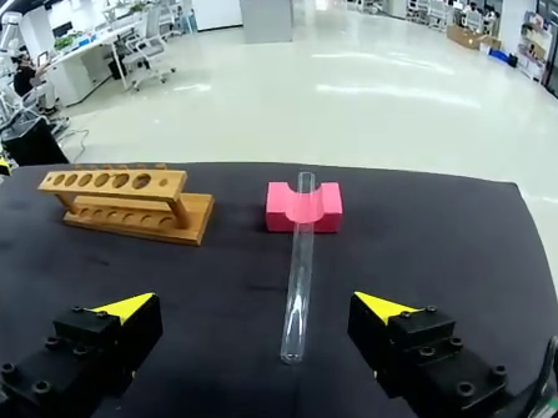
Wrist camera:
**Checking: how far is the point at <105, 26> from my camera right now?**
321.3 cm

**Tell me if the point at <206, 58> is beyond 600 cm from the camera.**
no

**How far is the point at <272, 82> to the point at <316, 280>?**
241.6 cm

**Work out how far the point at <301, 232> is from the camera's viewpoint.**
27.5 cm

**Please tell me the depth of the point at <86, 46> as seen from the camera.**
218.9 cm

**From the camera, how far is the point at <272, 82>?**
231.1 cm

